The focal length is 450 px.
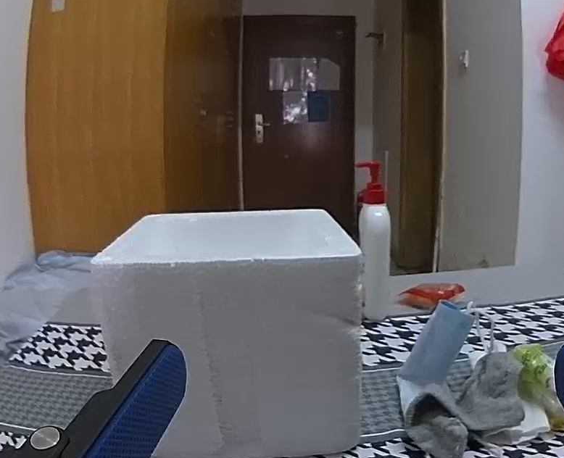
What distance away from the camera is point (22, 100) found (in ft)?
4.754

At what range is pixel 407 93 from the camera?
9.296 feet

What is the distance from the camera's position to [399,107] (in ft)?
9.860

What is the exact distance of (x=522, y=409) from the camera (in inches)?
11.63

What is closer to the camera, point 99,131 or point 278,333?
point 278,333

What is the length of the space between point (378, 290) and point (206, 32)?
2.067 m

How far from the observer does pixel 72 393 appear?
0.399 metres

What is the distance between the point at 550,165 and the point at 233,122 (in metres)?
2.720

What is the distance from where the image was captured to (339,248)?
0.294 metres

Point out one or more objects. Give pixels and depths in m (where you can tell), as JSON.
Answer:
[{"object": "grey sock", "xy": [464, 404]}, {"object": "white foam box", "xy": [235, 331], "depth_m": 0.281}, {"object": "blue face mask", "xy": [442, 342], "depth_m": 0.374}]

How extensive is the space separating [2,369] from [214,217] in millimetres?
321

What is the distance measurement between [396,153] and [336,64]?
124.0cm

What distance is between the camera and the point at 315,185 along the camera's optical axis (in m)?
4.102

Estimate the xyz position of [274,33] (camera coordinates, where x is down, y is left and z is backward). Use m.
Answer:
(-1.775, 0.122, -3.822)

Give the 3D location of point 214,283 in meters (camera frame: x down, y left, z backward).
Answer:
(0.034, 0.043, -0.274)

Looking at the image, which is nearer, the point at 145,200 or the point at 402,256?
the point at 145,200

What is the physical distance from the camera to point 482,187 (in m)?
1.752

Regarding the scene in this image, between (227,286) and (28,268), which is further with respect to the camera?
(28,268)
